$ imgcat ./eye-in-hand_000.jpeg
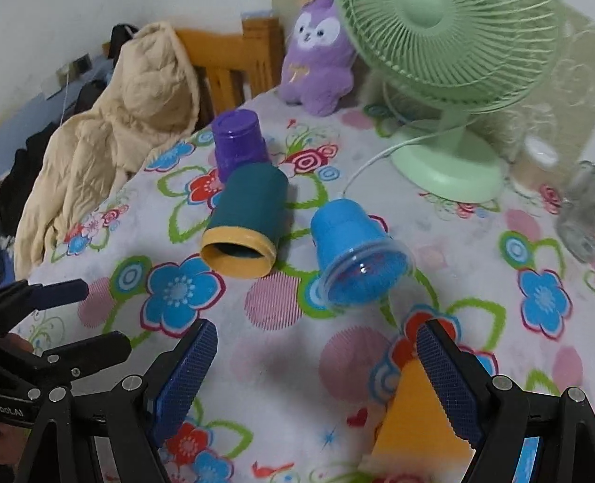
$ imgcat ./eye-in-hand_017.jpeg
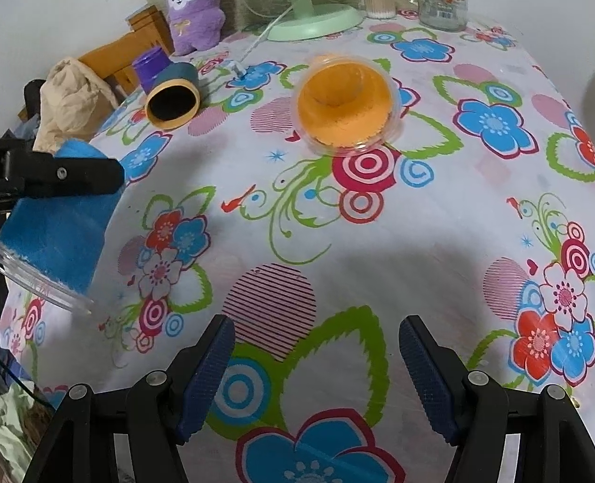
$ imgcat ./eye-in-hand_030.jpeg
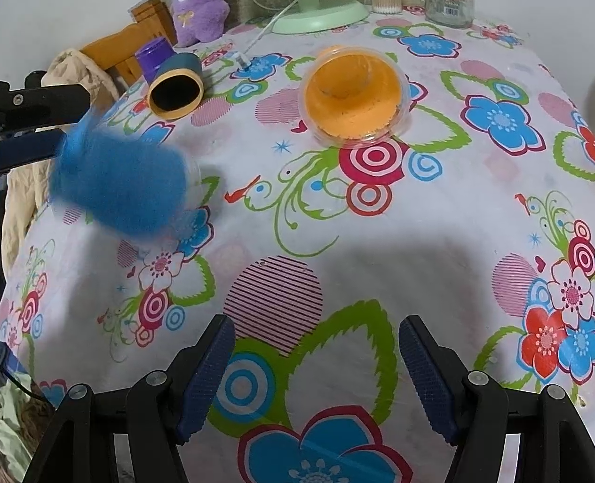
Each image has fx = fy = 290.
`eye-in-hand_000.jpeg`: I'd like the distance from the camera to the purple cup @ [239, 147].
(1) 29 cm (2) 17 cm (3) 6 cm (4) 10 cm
(1) 29 cm
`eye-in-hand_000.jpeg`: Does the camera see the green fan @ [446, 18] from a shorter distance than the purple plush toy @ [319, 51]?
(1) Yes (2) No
(1) Yes
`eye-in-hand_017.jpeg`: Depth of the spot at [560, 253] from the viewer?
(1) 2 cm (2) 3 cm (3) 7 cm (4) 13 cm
(4) 13 cm
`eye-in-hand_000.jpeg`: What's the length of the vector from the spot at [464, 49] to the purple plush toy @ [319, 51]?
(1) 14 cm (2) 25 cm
(2) 25 cm
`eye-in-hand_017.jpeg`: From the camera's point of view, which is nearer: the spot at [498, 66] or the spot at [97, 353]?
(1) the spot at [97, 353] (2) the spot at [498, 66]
(1) the spot at [97, 353]
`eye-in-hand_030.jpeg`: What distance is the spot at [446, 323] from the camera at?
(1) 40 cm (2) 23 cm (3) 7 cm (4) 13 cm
(4) 13 cm
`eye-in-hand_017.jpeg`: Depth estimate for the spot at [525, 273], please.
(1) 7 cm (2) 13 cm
(2) 13 cm
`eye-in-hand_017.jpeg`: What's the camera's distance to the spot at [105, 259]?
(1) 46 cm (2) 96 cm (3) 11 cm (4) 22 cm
(4) 22 cm
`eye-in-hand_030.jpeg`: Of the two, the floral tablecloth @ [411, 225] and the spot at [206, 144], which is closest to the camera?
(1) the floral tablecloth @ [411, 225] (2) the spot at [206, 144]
(1) the floral tablecloth @ [411, 225]
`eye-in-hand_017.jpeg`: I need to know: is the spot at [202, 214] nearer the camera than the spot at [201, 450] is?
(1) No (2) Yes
(1) No
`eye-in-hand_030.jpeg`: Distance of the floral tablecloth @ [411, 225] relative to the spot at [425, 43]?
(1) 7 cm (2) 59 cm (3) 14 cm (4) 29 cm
(4) 29 cm
